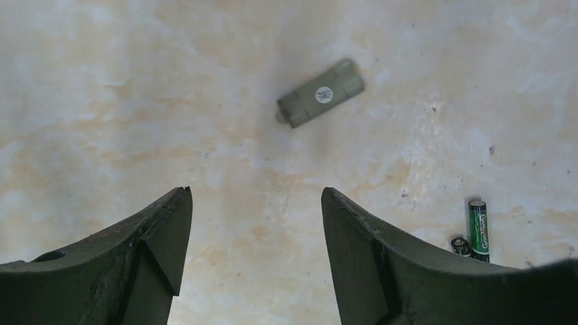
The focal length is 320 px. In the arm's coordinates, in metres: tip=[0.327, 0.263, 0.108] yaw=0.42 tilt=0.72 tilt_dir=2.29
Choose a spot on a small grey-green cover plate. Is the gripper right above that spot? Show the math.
Small grey-green cover plate: at (320, 92)
Spot straight below the gripper: (286, 155)
Error right in the image ~ 0.022 m
Error up in the image ~ 0.045 m
Image right, in the arm's axes = (cos(yaw), sin(yaw)) = (cos(0.42), sin(0.42)) = (0.913, 0.408)
Image up, in the arm's axes = (-sin(yaw), cos(yaw)) = (-0.408, 0.913)
Move = error right * image right + error up * image up = 0.022 * (0.913, 0.408) + 0.045 * (-0.408, 0.913) = (0.002, 0.050) m
Goal = tip + move = (0.327, 0.263) + (0.002, 0.050) = (0.329, 0.313) m
Length of the move = sqrt(0.002**2 + 0.050**2) = 0.050 m
Lined up (within 0.02 m)? 0.050 >= 0.02, so no
